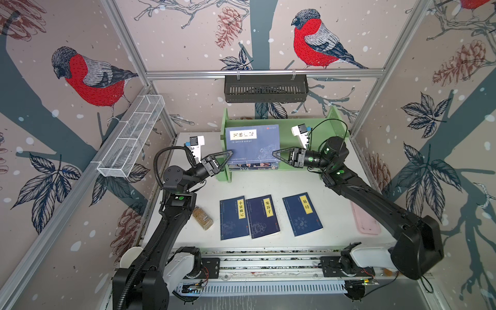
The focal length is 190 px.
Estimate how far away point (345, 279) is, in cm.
72.3
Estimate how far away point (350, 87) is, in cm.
102.7
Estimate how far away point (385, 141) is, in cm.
94.1
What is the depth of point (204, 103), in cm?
110.0
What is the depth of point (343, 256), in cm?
67.0
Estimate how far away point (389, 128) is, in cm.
91.8
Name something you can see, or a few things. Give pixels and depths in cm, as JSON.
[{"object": "aluminium base rail", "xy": [271, 270], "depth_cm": 74.4}, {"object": "black hanging basket", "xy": [236, 90], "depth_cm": 94.8}, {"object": "white wire mesh basket", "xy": [131, 138], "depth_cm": 78.2}]
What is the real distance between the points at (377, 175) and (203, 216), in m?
0.93
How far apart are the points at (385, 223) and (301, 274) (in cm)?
39.5
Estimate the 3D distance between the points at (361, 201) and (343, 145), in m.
0.16
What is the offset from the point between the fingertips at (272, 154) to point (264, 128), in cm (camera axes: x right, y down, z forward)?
-3.0, -8.8, -0.6
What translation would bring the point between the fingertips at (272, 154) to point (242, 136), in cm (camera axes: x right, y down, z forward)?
-10.5, -6.3, 0.2
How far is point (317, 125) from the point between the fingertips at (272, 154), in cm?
17.7
